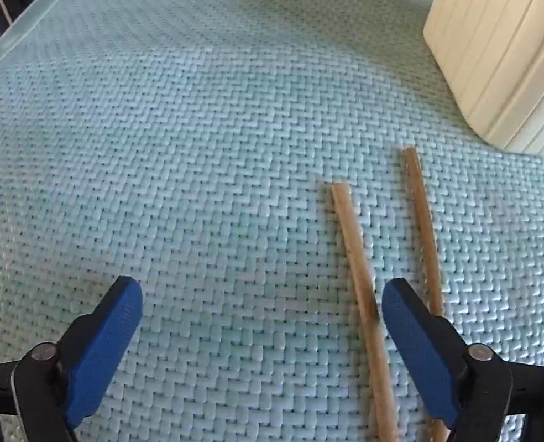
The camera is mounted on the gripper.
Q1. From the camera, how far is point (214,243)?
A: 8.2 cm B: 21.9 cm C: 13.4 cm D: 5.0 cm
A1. C

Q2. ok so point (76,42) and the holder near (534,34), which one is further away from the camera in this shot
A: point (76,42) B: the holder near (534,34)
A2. A

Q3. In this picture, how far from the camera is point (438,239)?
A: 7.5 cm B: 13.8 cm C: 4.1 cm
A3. B

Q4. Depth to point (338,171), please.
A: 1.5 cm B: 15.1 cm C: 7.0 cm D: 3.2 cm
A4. B

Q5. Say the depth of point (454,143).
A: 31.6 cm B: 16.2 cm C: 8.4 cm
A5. B

